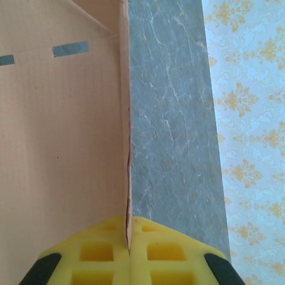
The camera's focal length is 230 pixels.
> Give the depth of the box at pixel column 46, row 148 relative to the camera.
Roughly 150 mm.
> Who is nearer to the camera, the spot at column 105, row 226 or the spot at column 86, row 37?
The spot at column 105, row 226, by the look of it.
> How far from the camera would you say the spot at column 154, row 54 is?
About 272 mm from the camera.
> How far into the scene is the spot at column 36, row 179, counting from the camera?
148 mm from the camera.
